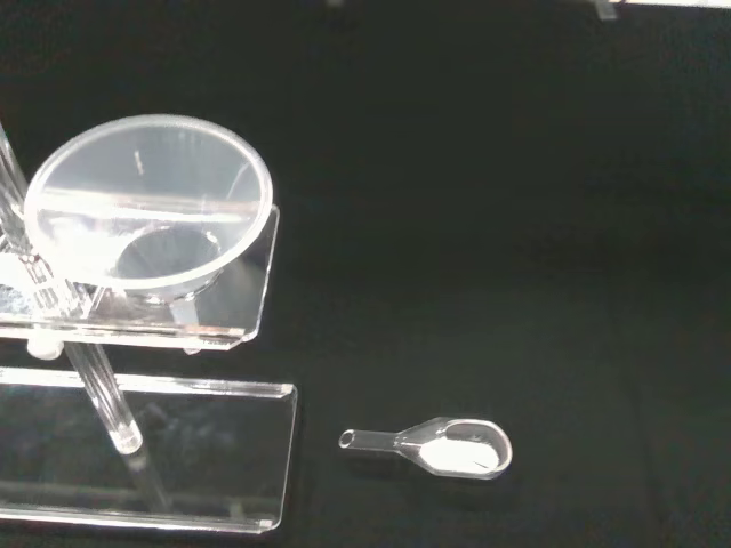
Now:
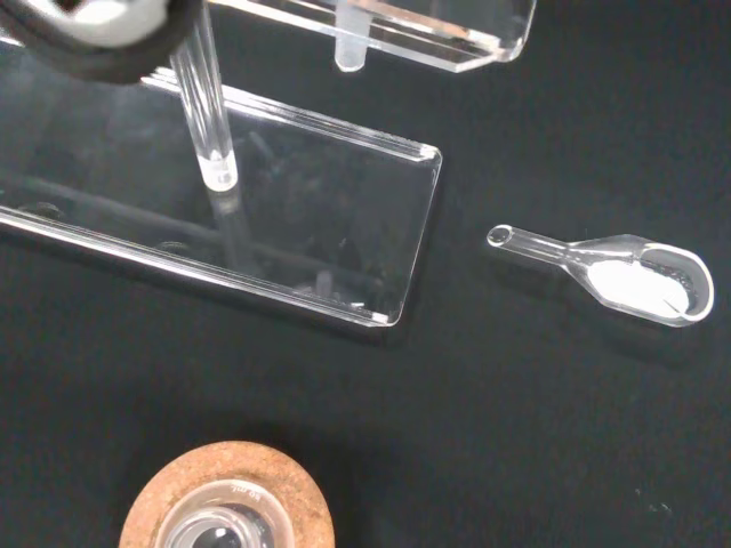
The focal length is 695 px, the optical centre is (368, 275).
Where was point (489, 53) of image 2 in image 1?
[239, 337]
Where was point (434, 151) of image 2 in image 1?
[291, 387]
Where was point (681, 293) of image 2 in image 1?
[489, 452]
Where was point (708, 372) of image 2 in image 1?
[524, 508]
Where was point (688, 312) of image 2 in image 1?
[498, 464]
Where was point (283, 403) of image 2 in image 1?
out of view
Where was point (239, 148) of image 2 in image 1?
[141, 418]
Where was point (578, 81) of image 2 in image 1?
[389, 315]
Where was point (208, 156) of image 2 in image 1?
[116, 429]
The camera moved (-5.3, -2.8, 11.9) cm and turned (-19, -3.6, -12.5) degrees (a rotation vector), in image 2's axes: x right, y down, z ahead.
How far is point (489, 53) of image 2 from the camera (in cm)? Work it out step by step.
In image 1: (239, 337)
Lens distortion: small
With the camera's turn undone = (239, 337) rotated by (19, 3.6, 12.5) degrees = (295, 80)
Parallax in x = 295 - 489 = -194 px
Pixels from centre = 295 - 368 = -73 px
Depth = (focal length * move right - pixels from centre * move ahead) / parallax = (695 * (-5.3) - (-73) * 11.9) / (-194) = (-3683.5 - (-868.7)) / (-194) = -2814.8 / (-194) = 14.5 cm
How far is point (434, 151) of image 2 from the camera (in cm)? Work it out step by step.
In image 1: (291, 387)
Lens distortion: small
With the camera's turn undone = (291, 387) rotated by (19, 3.6, 12.5) degrees = (338, 141)
Parallax in x = 338 - 434 = -96 px
Pixels from centre = 338 - 368 = -30 px
Depth = (focal length * move right - pixels from centre * move ahead) / parallax = (695 * (-5.3) - (-30) * 11.9) / (-96) = (-3683.5 - (-357)) / (-96) = -3326.5 / (-96) = 34.7 cm
